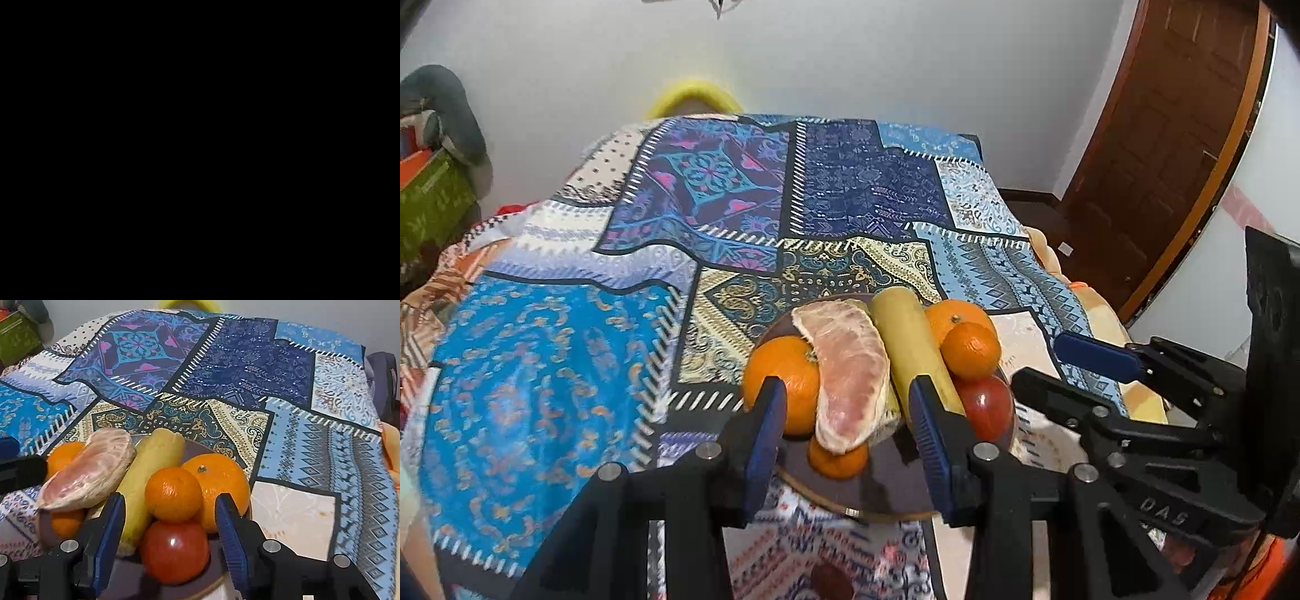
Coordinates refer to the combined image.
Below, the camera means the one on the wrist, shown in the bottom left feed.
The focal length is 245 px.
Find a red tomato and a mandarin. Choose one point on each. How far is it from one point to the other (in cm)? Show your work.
Red tomato: pixel (174, 552), depth ≈ 14.2 cm
Mandarin: pixel (173, 494), depth ≈ 14.6 cm
Gap in the image plane ≈ 3.7 cm
Depth gap = 14.6 − 14.2 = 0.4 cm
Straight-line distance = √(gap in the image plane² + depth gap²) = √(3.7² + 0.4²) = 3.7 cm
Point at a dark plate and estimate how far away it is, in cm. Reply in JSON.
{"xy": [202, 589], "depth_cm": 14.5}
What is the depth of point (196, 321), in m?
0.473
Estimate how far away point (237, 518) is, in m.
0.095
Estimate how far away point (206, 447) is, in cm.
25.6
